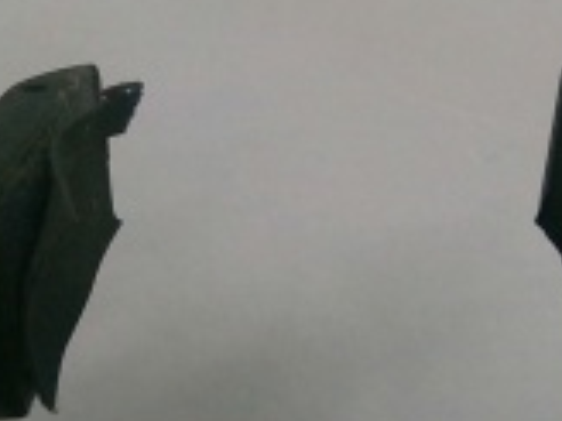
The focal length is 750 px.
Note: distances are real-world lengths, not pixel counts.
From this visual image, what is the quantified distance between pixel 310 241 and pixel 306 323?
0.02 metres

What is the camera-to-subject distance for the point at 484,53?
212 mm

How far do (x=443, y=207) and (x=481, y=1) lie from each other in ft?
0.28

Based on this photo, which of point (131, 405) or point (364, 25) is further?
point (364, 25)

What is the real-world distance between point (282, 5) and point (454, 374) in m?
0.12

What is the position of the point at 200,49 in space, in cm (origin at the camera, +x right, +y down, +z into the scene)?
(-2.2, -4.4, 19.9)

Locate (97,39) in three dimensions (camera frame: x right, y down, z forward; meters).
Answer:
(-0.049, -0.046, 0.197)

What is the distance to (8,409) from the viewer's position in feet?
0.27

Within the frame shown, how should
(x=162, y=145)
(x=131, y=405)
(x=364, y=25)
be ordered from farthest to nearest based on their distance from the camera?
(x=364, y=25)
(x=162, y=145)
(x=131, y=405)

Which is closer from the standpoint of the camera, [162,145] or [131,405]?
[131,405]

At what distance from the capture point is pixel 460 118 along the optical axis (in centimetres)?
19.4

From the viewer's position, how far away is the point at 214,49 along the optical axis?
200 millimetres

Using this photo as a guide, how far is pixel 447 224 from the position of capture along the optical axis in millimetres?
172

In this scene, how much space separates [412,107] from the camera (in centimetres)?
19.5

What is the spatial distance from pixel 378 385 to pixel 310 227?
0.04 meters

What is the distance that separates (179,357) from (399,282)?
0.162 feet

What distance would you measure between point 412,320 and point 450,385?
15 millimetres

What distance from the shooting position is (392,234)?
0.17m

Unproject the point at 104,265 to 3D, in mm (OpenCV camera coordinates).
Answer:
(-36, 11, 155)

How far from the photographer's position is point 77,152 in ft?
0.31

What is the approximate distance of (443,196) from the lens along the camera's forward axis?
0.18 meters

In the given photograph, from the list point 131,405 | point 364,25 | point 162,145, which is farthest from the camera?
point 364,25
